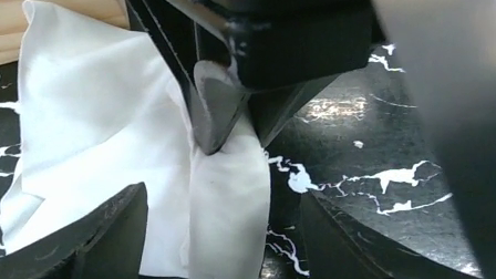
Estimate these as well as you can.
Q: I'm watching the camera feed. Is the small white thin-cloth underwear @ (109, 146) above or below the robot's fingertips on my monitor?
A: Above.
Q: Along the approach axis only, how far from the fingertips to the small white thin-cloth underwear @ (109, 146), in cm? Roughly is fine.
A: Approximately 3 cm.
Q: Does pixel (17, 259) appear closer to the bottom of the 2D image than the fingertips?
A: Yes.
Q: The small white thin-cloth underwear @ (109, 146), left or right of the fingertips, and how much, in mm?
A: 50 mm to the left.
